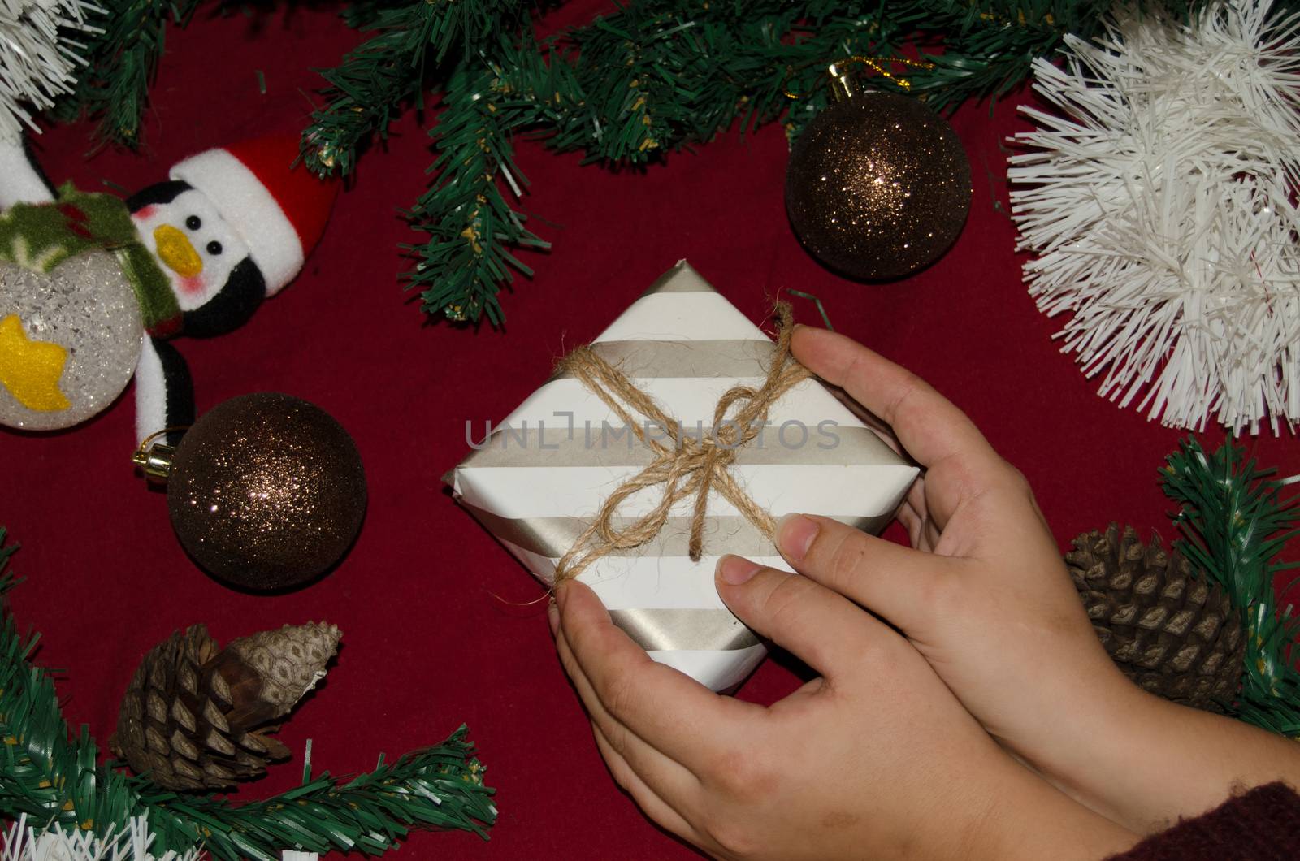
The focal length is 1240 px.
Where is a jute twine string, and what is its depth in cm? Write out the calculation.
Position in the image: (678, 453)
Edge pixels: (556, 570), (792, 333)
Size in pixels = sqrt((792 - 556)^2 + (570 - 333)^2) = 334 px
Actual size: about 10.0 cm
Depth = focal length * actual size / size in pixels = 1240 * 10.0 / 334 = 37.1 cm
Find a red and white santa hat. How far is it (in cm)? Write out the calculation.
Position in the image: (264, 201)
Edge pixels: (216, 149), (309, 251)
Size in pixels = sqrt((309 - 216)^2 + (251 - 149)^2) = 138 px
Actual size: about 4.6 cm
Depth = focal length * actual size / size in pixels = 1240 * 4.6 / 138 = 41.3 cm
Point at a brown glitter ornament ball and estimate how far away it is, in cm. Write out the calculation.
Position in the image: (266, 492)
Edge pixels: (166, 492), (364, 489)
Size in pixels = sqrt((364 - 166)^2 + (492 - 489)^2) = 198 px
Actual size: about 5.9 cm
Depth = focal length * actual size / size in pixels = 1240 * 5.9 / 198 = 36.9 cm
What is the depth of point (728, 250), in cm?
43.7
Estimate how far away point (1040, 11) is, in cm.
38.7
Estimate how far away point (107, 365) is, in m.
0.393
